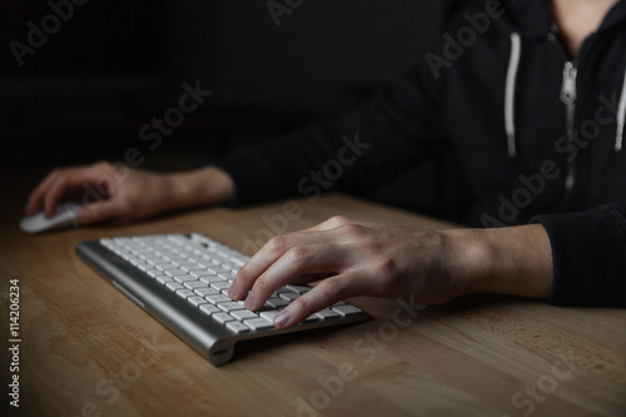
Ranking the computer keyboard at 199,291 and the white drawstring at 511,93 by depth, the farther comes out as the white drawstring.
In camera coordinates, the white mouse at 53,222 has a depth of 98.4 centimeters.
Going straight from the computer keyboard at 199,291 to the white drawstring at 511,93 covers 50.1 centimeters.
